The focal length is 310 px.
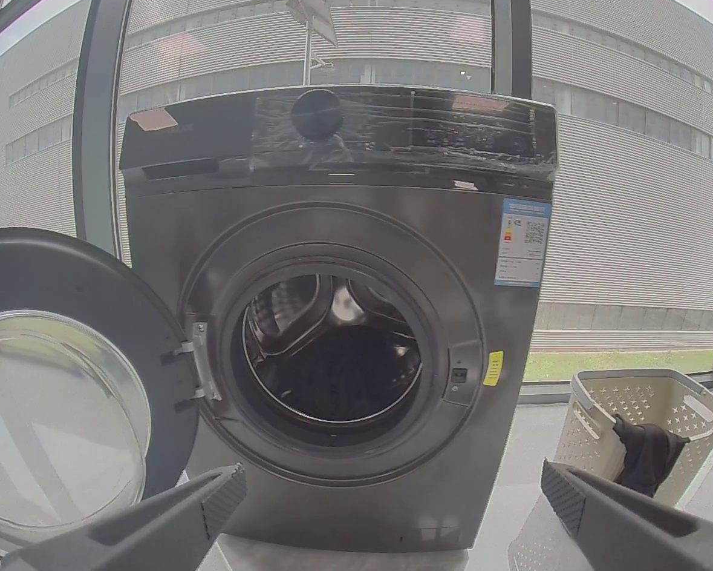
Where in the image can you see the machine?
[349, 332]

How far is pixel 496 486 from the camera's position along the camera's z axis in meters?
0.693

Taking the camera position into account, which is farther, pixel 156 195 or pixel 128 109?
pixel 128 109

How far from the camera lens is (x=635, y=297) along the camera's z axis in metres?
0.968

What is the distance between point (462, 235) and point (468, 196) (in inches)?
1.87

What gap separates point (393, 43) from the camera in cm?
87.1

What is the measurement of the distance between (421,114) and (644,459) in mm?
648

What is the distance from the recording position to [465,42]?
0.848 metres

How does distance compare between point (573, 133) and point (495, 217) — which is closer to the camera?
point (495, 217)

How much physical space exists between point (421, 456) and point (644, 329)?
49.11 inches

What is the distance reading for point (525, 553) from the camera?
48.5 cm

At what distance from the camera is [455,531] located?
49.4 centimetres

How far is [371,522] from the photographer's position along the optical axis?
497mm

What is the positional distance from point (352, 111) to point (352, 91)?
2.7 centimetres

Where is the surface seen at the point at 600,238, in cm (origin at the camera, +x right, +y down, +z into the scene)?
(87.4, -18.7, 93.5)

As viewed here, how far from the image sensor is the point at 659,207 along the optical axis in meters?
0.873

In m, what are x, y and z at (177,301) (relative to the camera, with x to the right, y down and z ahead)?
(-0.260, 0.019, 0.426)

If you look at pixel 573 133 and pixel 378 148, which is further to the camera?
pixel 573 133
